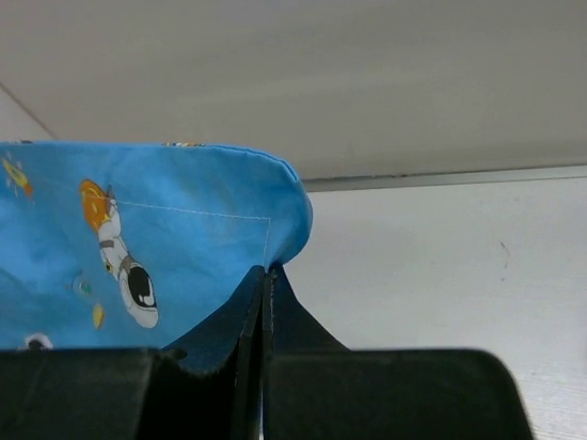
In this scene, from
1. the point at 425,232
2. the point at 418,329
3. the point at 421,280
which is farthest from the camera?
the point at 425,232

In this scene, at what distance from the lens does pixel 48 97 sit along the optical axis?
78.9cm

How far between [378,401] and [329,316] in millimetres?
589

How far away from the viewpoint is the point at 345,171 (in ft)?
2.505

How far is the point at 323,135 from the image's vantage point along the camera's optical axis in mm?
708

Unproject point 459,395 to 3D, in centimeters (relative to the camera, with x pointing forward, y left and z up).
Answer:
(3.2, -1.2, -1.3)

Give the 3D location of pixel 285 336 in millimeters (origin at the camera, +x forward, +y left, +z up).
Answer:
(84, 2, -23)

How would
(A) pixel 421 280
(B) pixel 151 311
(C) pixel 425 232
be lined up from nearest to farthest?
(B) pixel 151 311, (A) pixel 421 280, (C) pixel 425 232

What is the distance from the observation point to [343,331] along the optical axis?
584 millimetres

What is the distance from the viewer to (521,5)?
48.7cm

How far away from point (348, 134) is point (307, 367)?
2.247ft

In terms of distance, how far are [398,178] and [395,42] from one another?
246mm

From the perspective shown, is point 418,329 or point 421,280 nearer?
point 418,329

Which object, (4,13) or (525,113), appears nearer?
(525,113)

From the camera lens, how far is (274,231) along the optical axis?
0.486ft

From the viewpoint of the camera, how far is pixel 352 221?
2.292ft

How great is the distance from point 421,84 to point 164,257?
52.0cm

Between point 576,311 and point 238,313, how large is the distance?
53.7cm

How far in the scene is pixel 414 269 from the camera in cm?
60.6

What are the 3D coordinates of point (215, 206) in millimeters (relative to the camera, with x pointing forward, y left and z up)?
(160, 30, 5)

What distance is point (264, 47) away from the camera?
1.980ft

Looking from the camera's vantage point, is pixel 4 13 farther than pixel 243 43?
Yes

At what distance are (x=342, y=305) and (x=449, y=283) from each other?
0.150 metres
